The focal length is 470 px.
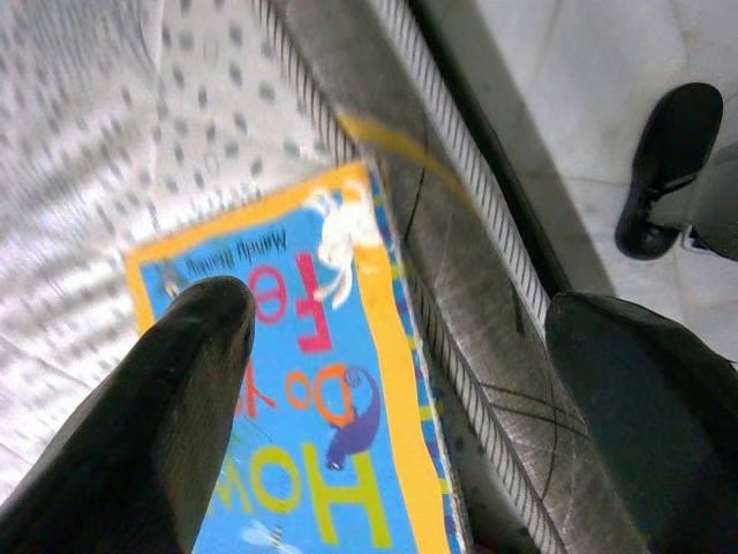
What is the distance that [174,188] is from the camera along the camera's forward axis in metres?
0.22

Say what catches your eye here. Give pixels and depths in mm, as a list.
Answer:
- metal floor track (460,264): 202 mm
- blue picture book (311,427): 206 mm

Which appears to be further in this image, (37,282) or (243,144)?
(37,282)

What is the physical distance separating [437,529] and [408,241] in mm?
121

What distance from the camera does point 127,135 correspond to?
227mm

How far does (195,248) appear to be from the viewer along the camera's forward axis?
0.23m

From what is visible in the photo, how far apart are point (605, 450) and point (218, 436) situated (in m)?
0.07

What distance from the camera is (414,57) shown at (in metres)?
0.22

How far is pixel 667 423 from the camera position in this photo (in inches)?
2.66

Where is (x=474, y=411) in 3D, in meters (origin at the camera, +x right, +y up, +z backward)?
(0.042, -0.054, -0.193)

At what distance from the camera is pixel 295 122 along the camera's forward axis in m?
0.19

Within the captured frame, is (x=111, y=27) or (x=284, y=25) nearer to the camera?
(x=284, y=25)

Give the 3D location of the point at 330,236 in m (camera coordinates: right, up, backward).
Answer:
(-0.017, 0.017, -0.187)

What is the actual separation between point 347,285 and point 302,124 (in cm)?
6.7

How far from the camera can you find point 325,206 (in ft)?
0.61

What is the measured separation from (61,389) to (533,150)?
545 millimetres

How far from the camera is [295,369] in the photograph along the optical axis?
0.20 meters

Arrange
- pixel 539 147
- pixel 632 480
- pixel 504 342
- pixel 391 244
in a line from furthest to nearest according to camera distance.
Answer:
pixel 539 147, pixel 504 342, pixel 391 244, pixel 632 480
